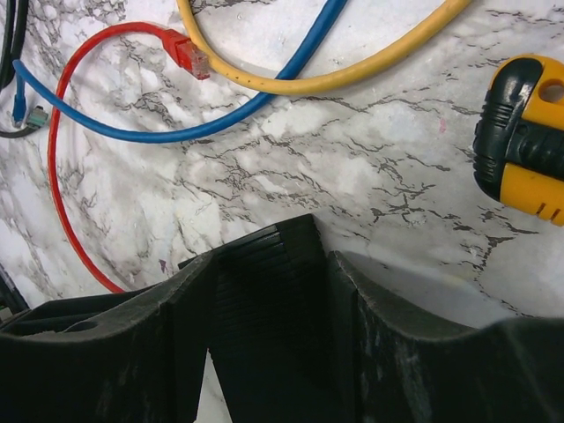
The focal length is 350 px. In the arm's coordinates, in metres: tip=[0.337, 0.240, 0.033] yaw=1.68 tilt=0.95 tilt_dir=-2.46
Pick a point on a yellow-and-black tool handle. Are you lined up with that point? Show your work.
Yellow-and-black tool handle: pixel (521, 150)
Going straight down, the gripper lands at: (271, 259)
Offset right in the picture: about 0.088 m
Offset up in the picture: about 0.041 m
Picture right, in the arm's axes = (cos(yaw), sin(yaw)) = (cos(1.68), sin(1.68)) = (-0.109, 0.994)
Picture up, in the arm's axes = (-sin(yaw), cos(yaw)) = (-0.994, -0.109)
Move = offset right * picture right + offset up * picture up = 0.088 * (-0.109, 0.994) + 0.041 * (-0.994, -0.109) = (-0.050, 0.083) m
New position = tip + move = (0.337, 0.240) + (-0.050, 0.083) = (0.287, 0.323) m
Length of the move = sqrt((-0.050)^2 + 0.083^2) = 0.097 m
Lined up (within 0.02 m)? 0.097 >= 0.02, so no
